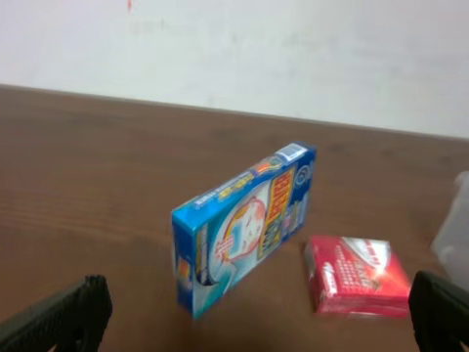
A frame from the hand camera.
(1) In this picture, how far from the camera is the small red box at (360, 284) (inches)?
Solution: 10.8 inches
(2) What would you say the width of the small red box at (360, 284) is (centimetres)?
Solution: 8.7 centimetres
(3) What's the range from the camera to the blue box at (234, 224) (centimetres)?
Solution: 25.8 centimetres
